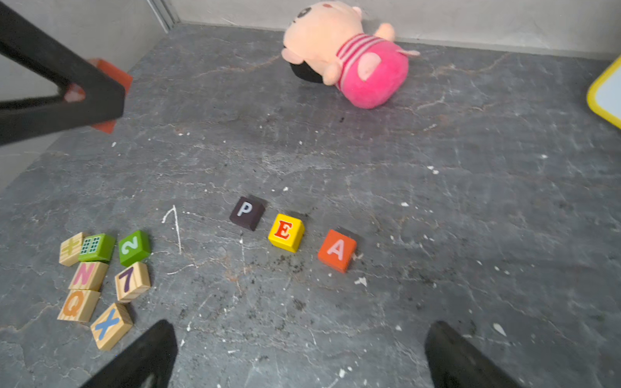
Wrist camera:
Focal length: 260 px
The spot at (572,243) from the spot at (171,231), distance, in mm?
Somewhere around 414 millimeters.
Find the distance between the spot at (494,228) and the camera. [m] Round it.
The depth is 0.25 meters.
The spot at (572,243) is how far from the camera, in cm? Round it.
The spot at (572,243) sits about 24 centimeters away.
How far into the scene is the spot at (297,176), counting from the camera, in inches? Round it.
Estimated at 13 inches.
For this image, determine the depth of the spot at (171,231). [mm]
Maybe 323 millimeters.
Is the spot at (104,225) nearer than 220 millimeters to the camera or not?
nope
